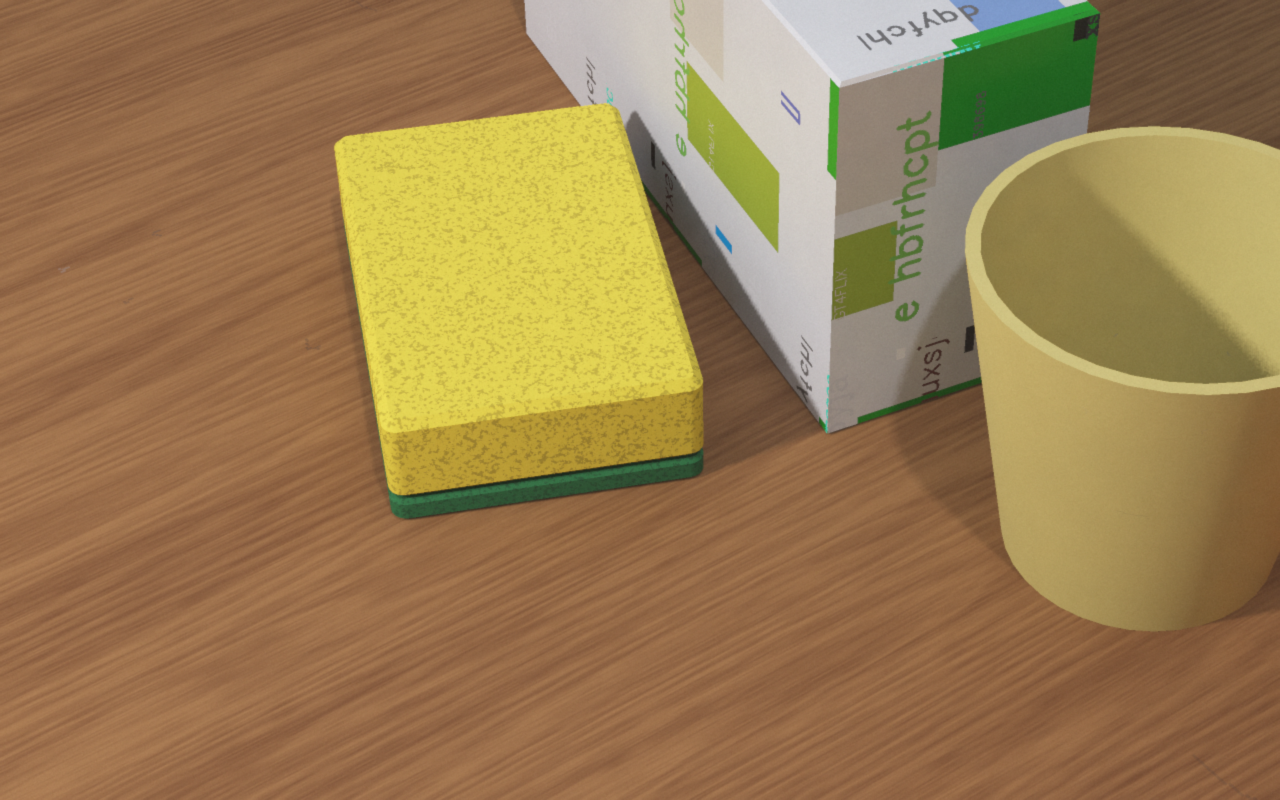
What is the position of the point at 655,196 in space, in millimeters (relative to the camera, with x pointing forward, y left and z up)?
(637, -4, 50)

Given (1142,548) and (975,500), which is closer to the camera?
(1142,548)

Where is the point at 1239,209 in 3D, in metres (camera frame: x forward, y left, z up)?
(0.533, -0.123, 0.039)

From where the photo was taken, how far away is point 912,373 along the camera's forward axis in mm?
575

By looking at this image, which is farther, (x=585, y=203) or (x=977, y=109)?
(x=585, y=203)

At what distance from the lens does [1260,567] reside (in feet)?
1.726

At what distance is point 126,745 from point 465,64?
0.240 metres

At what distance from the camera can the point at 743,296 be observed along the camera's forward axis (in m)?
0.600

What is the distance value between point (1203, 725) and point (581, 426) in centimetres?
14.2

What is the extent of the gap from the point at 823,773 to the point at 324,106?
0.832 ft

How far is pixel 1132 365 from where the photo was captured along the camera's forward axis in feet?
1.833

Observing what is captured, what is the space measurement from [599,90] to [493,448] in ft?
0.449

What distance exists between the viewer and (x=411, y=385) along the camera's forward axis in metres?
0.550

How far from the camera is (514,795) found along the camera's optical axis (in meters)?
0.503

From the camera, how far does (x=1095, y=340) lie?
1.818 feet

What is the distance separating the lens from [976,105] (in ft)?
1.747

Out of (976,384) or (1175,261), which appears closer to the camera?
(1175,261)
